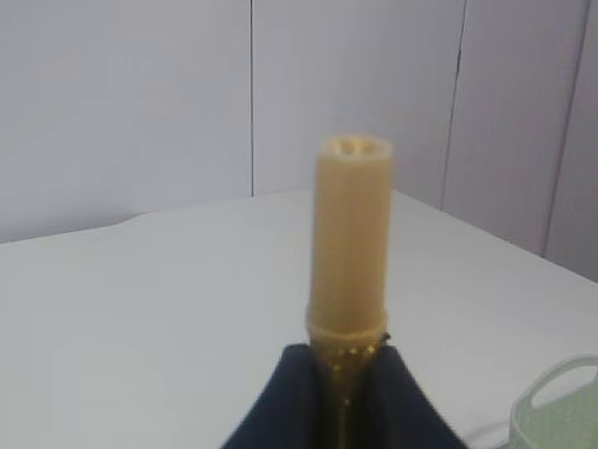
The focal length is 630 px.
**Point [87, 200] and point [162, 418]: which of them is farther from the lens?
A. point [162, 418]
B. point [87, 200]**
B

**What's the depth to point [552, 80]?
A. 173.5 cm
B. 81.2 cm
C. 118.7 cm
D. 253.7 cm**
C

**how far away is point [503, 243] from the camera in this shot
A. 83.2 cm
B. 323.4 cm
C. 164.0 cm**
A

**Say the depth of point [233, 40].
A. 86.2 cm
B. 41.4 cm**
A

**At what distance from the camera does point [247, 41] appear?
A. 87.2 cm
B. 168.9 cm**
A

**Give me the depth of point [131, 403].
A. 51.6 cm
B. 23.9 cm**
A

